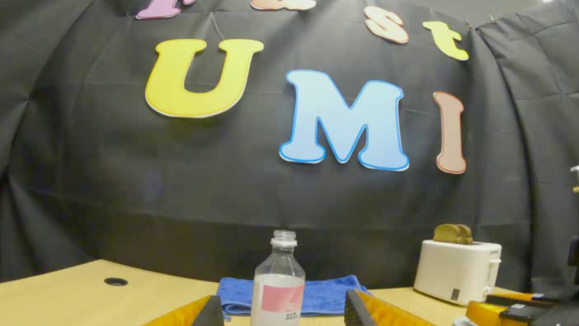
How far is the point at 86,302 from where the picture was taken (millimetres)? A rough figure will do. About 323 mm from the camera.
Looking at this photo, is the point at 247,177 or the point at 487,155 farther from where the picture was taken? The more distant is the point at 487,155.
In this picture, how far from the camera is the point at 426,46 (millimetres)? A rough figure will do. Its depth is about 898 mm.
For the point at 139,203 and the point at 434,151, whose distance to the camera is larger? The point at 434,151 is more distant.
